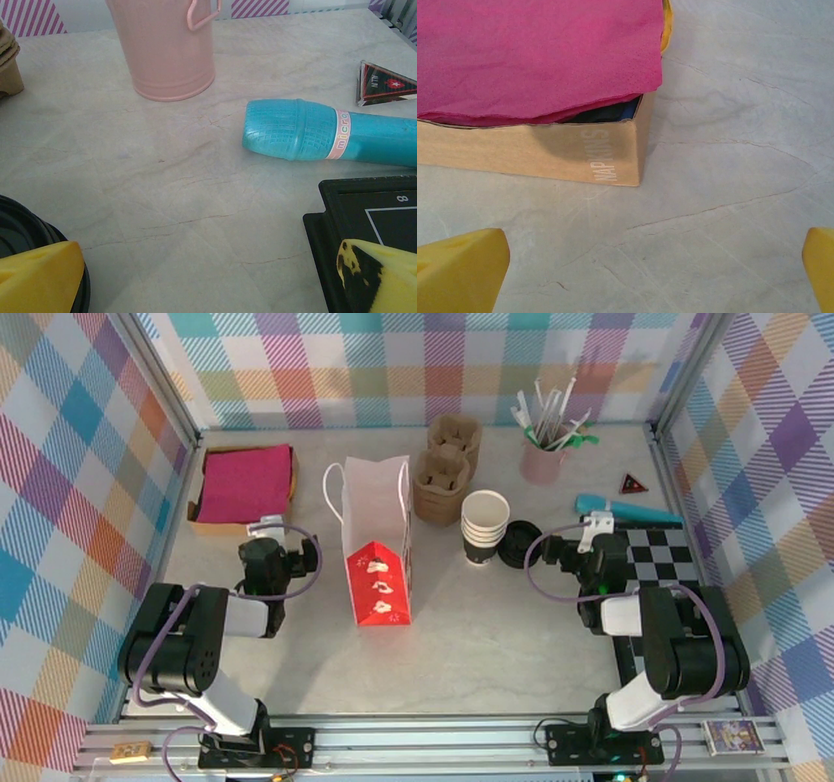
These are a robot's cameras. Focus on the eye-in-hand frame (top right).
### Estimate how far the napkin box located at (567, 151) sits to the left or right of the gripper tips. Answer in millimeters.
For the napkin box located at (567, 151): 42 mm to the left.

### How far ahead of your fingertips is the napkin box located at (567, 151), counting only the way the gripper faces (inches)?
Roughly 2.2 in.

